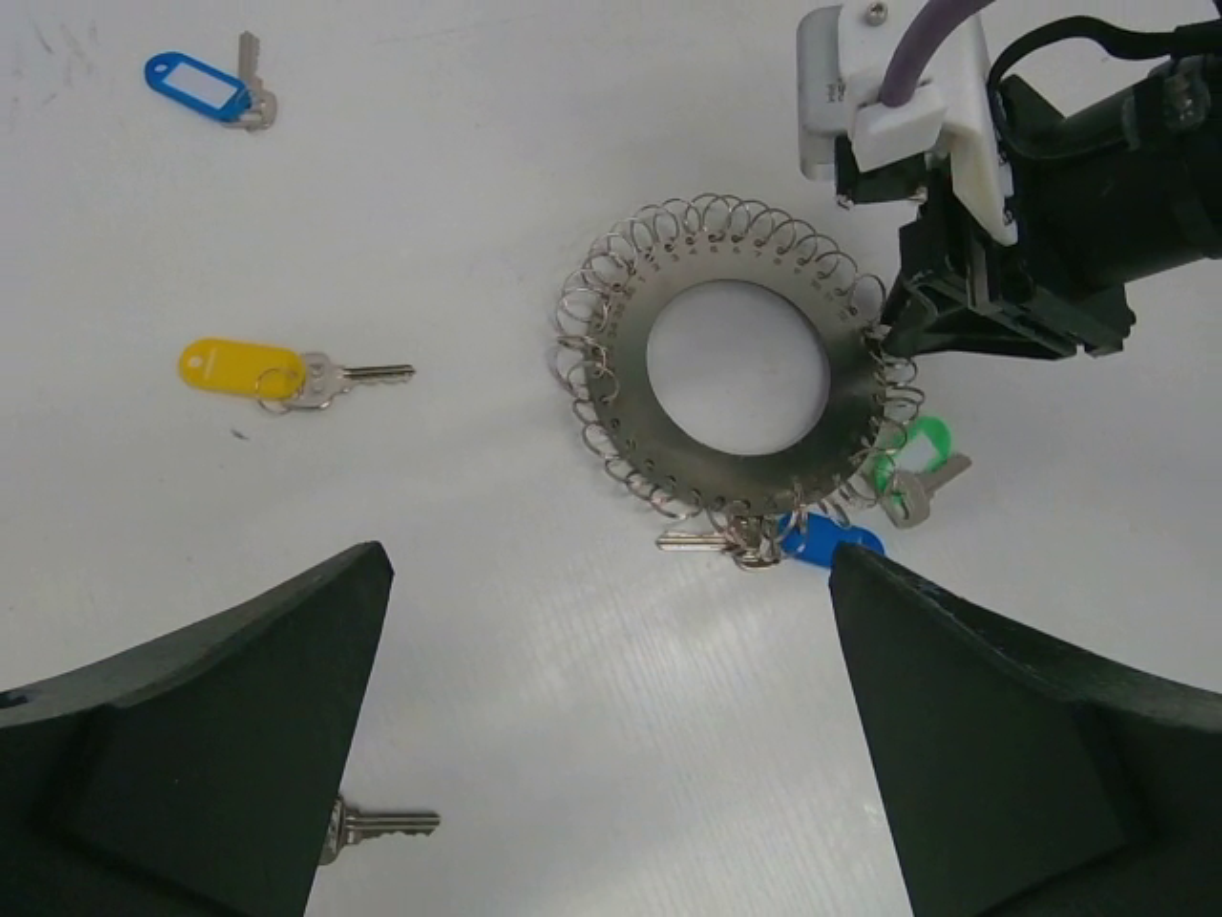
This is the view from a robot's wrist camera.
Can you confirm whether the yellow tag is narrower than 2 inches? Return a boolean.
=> true
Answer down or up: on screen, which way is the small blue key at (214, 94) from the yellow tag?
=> up
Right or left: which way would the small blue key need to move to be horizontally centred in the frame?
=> right
